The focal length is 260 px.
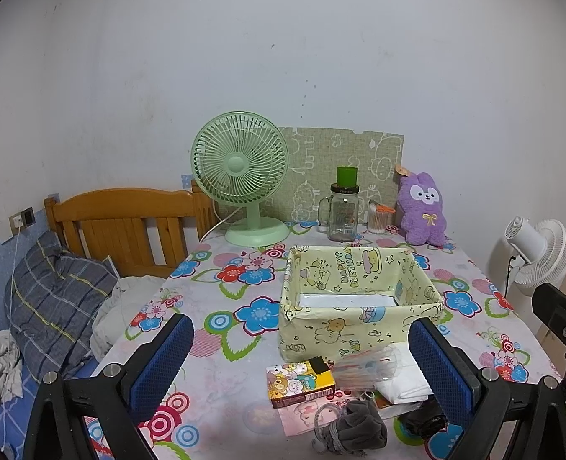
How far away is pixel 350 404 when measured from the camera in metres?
0.19

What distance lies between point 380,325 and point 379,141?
0.58 m

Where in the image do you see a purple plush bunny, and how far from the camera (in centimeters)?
[421,209], 60.8 centimeters

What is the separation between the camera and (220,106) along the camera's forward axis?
2.244 feet

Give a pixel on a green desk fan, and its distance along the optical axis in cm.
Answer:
[241, 184], 53.7 cm

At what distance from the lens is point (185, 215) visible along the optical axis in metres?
0.79

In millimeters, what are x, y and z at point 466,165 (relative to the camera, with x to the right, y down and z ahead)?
(581, -217, 652)

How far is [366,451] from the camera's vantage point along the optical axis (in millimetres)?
177

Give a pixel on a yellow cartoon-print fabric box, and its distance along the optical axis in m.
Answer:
[356, 318], 0.255 m

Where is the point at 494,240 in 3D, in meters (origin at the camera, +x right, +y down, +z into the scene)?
(0.785, 0.029, 0.723)

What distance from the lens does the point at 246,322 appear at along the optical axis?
38.0 cm

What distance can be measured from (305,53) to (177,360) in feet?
2.49

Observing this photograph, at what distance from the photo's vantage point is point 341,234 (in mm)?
643

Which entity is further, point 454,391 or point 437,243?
point 437,243

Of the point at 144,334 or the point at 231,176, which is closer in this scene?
the point at 144,334

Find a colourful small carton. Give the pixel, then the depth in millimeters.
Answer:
[300, 383], 243 millimeters

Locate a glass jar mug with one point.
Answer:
(344, 217)

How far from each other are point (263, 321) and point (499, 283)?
1.02 m

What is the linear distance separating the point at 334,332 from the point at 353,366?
0.05m

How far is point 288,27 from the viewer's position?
57.3cm

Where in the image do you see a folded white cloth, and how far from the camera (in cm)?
(402, 385), 19.1 cm

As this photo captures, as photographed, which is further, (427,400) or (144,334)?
(144,334)

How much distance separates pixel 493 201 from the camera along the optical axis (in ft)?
2.22
